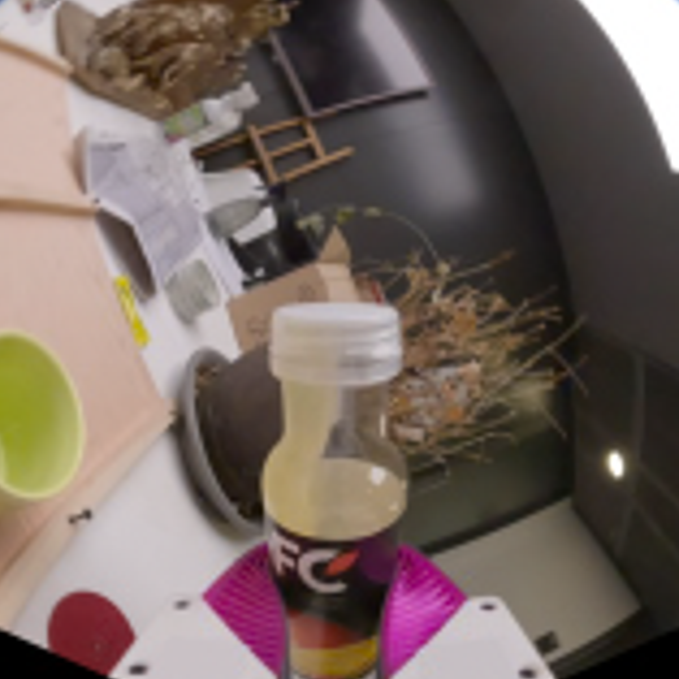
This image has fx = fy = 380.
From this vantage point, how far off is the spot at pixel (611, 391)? 240.2 cm
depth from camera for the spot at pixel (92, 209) 35.5 cm
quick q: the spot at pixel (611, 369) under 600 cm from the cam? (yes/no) yes
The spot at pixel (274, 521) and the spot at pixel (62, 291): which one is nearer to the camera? the spot at pixel (274, 521)
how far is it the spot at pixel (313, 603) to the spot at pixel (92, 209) 45.3 cm
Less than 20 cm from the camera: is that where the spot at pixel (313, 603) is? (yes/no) yes
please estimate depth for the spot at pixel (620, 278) 193.5 cm
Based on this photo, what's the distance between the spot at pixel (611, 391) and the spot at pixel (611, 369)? 19.2 cm
